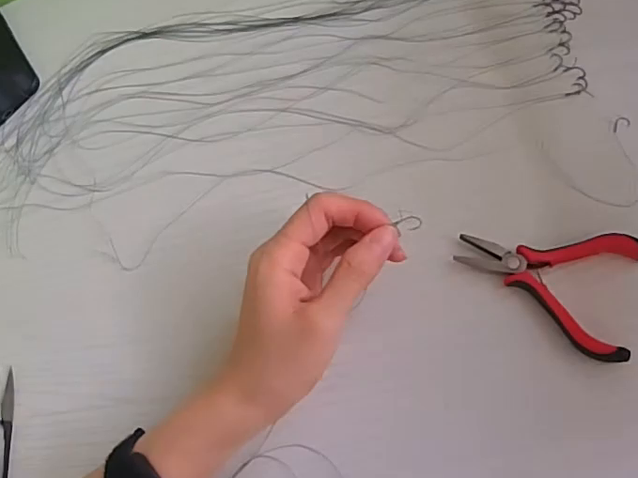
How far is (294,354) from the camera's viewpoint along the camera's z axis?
0.901 feet

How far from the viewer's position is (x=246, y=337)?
0.284 metres

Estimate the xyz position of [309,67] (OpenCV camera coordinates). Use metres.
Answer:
(-0.008, -0.122, 0.399)

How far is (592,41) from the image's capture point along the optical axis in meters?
0.370

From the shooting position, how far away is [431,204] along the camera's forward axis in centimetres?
34.8

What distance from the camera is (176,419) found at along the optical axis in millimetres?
293

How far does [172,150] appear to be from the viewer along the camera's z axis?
1.301 ft

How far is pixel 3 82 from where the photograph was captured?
452 mm

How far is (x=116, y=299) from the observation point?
37.0cm

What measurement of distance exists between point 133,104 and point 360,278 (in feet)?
0.806

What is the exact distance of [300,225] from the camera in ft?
0.923

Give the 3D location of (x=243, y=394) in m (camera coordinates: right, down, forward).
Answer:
(-0.039, 0.078, 0.284)

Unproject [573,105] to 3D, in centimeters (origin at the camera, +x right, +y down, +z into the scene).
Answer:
(17.1, -9.1, 35.7)
